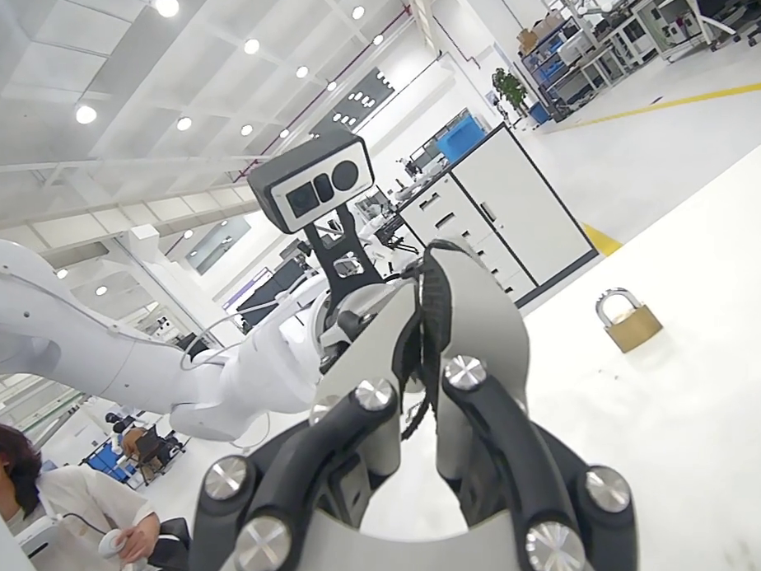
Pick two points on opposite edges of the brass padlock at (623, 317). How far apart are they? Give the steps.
Actual size ~ 4.1 cm
Edges: (607, 331), (641, 304)
Size in pixels = sqrt((641 - 607)**2 + (331 - 304)**2) = 43 px
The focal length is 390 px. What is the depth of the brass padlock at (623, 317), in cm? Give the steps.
Distance from the camera = focal length * actual size / size in pixels = 390 * 4.1 / 43 = 37.2 cm
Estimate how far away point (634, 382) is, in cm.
34.3
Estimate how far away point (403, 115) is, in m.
6.386
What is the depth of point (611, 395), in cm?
35.2
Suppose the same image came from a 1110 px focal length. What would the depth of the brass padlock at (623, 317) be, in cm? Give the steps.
Distance from the camera = focal length * actual size / size in pixels = 1110 * 4.1 / 43 = 105.8 cm
